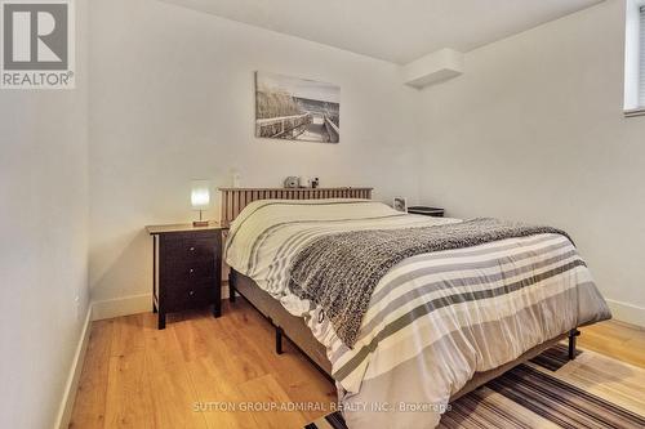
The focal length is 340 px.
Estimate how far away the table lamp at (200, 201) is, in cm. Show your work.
Endpoints: (200, 181), (200, 227)
Actual size ≈ 37.5 cm
Size in pixels = 227 - 181 = 46 px
Depth = focal length · actual size / size in pixels = 340 · 37.5 / 46 = 277.2 cm
